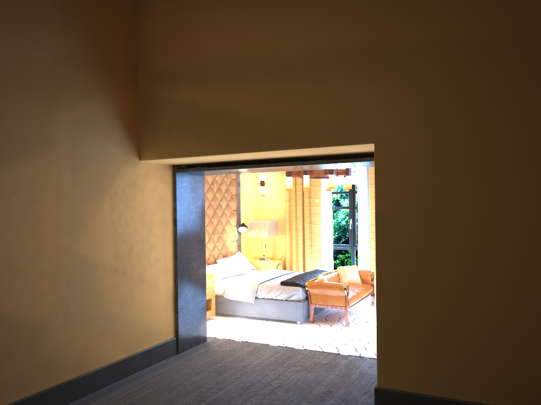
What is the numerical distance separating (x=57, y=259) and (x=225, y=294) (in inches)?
134

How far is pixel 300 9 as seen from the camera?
4109 millimetres

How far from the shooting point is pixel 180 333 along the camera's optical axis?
5475 millimetres

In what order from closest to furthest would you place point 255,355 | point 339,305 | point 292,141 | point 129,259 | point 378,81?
point 378,81, point 292,141, point 129,259, point 255,355, point 339,305

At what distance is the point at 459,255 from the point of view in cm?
356

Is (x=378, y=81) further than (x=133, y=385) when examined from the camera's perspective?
No

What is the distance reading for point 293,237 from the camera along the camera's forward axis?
9.16 meters

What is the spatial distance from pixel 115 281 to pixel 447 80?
11.5 ft

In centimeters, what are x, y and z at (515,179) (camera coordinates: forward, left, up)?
(339, -177, 24)

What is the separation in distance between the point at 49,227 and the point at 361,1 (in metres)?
3.22

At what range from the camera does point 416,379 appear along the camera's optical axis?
3.71 metres

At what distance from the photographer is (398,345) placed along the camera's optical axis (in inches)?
148

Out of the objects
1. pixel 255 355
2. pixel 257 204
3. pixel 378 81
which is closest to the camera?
pixel 378 81

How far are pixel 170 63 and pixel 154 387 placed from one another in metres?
3.19

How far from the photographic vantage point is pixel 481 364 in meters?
3.50

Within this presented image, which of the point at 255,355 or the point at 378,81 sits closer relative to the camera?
the point at 378,81

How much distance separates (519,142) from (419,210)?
0.85 m

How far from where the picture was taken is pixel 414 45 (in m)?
3.69

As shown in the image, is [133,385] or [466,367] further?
[133,385]

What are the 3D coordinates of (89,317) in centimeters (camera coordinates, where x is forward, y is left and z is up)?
(432, 167, -97)

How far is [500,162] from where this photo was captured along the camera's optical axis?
3.43 m

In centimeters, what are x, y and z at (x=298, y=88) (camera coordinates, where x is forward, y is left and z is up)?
(413, -24, 109)

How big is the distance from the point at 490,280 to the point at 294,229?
5807 millimetres
